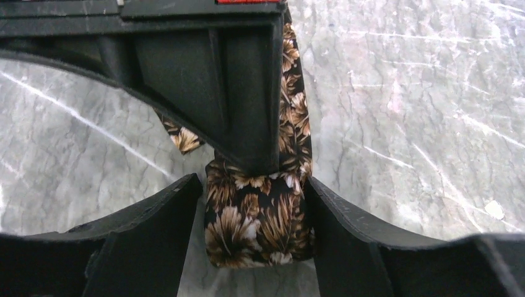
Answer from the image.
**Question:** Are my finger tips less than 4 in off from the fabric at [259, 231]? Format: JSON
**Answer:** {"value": true}

